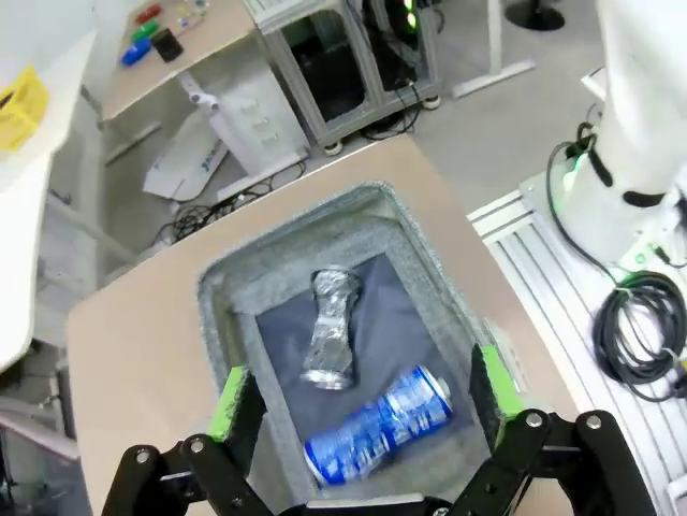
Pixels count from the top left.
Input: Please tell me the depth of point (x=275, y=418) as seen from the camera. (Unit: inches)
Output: Approx. 14.4 in
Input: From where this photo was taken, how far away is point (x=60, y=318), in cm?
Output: Approx. 139.3 cm
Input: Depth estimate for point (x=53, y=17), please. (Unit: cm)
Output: Approx. 166.4 cm
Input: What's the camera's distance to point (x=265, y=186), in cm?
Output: Approx. 170.1 cm
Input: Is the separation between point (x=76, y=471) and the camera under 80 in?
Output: Yes
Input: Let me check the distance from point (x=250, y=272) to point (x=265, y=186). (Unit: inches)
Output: Approx. 53.6 in
